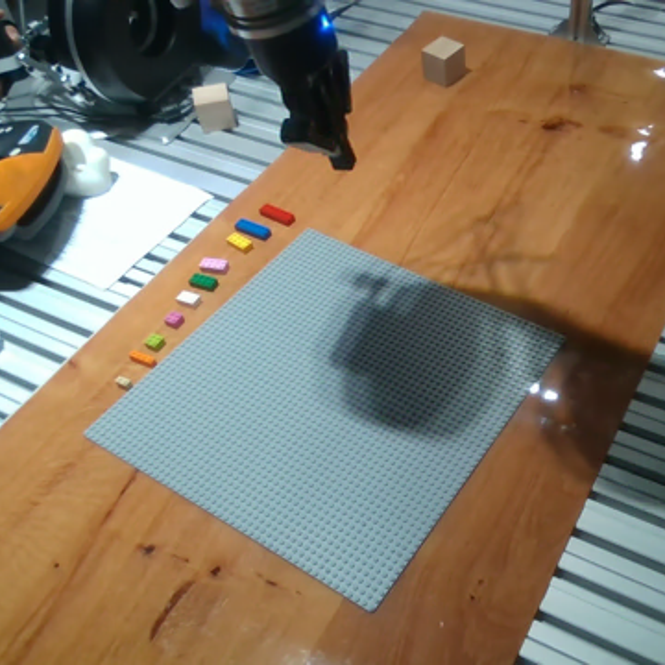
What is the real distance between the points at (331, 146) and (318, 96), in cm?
5.1
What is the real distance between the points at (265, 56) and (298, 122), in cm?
6.3
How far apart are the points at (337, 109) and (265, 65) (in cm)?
9.6
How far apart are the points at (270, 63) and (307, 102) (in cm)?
4.8
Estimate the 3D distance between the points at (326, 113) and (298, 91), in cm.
4.2
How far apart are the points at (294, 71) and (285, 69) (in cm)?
0.8
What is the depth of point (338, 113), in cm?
80.0
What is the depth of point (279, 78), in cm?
72.2
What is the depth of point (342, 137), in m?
0.823
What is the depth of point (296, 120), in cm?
74.1
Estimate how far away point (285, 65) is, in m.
0.710
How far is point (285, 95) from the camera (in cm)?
73.5
